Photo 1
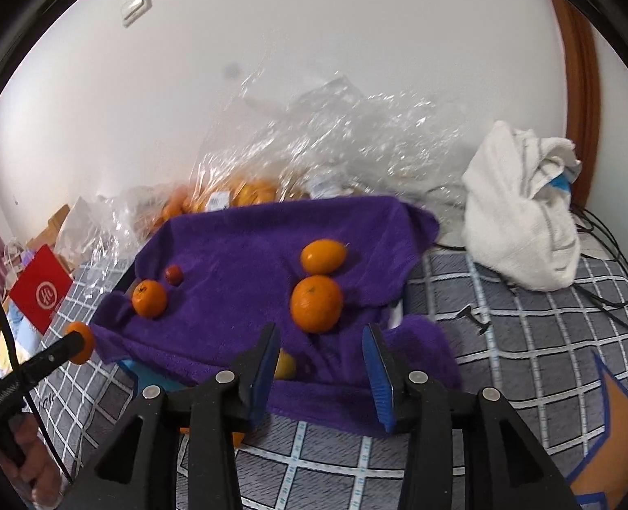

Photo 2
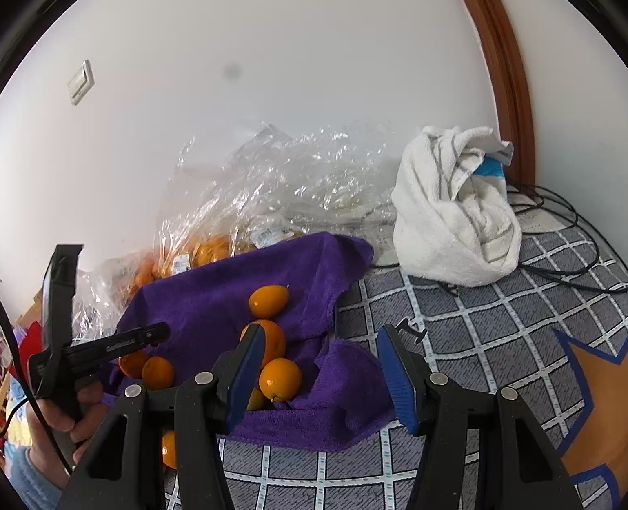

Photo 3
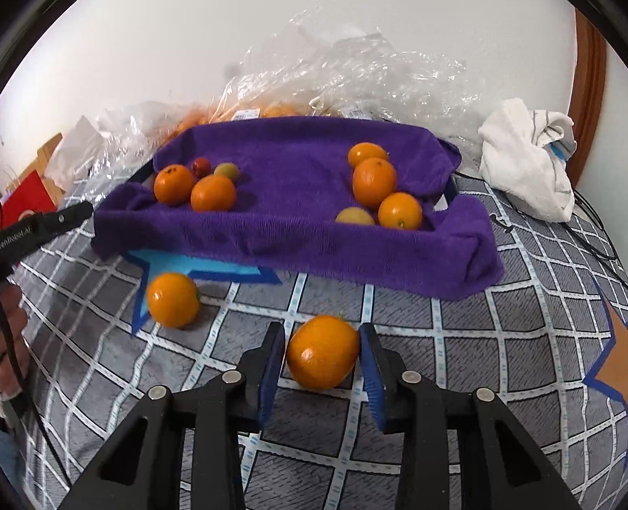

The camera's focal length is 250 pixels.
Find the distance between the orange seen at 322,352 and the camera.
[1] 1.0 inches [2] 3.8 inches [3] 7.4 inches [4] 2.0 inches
[2]
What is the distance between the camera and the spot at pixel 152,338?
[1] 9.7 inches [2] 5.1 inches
[2]
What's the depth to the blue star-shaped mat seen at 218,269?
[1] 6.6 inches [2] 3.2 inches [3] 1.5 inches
[1]
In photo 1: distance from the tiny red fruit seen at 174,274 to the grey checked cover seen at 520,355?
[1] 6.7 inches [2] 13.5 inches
[2]
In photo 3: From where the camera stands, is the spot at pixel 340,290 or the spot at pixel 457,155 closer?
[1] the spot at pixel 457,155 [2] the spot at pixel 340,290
[2]
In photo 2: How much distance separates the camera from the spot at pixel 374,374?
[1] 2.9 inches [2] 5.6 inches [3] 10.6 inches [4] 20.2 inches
[2]
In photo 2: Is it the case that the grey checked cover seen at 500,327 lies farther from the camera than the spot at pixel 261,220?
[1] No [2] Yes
[1]
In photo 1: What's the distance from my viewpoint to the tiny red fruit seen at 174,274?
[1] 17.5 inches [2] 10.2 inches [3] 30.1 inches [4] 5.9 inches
[2]
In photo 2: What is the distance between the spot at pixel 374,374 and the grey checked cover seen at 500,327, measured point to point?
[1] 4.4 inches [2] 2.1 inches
[1]
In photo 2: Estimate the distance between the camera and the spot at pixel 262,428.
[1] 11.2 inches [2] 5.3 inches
[2]
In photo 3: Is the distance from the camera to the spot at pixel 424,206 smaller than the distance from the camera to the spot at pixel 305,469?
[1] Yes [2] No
[2]
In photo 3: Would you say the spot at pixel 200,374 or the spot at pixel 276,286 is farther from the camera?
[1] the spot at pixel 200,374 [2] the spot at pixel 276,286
[2]
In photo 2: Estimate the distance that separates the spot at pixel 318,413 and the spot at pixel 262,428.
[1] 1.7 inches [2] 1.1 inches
[1]
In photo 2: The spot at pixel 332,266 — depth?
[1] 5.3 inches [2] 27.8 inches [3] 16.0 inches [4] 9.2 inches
[4]
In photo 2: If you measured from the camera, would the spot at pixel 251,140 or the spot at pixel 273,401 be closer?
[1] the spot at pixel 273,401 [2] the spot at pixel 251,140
[1]
